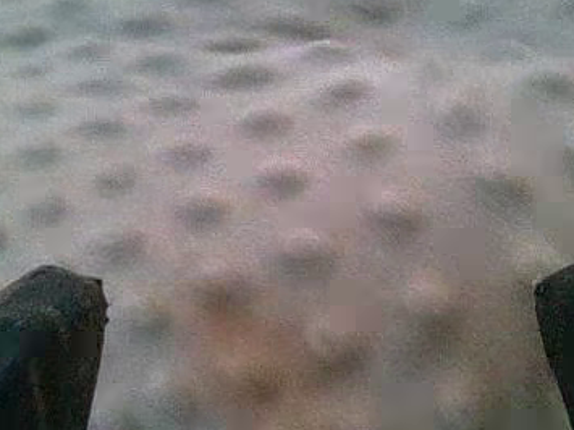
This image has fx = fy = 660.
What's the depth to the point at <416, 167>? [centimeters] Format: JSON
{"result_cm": 12.0}
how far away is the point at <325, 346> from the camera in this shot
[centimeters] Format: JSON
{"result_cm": 11.1}
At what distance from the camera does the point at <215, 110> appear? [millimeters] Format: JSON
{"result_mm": 148}
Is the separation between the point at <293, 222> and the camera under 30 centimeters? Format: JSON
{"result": true}
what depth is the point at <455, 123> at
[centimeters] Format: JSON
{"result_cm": 12.5}
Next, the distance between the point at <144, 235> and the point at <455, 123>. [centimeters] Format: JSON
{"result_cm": 6.4}
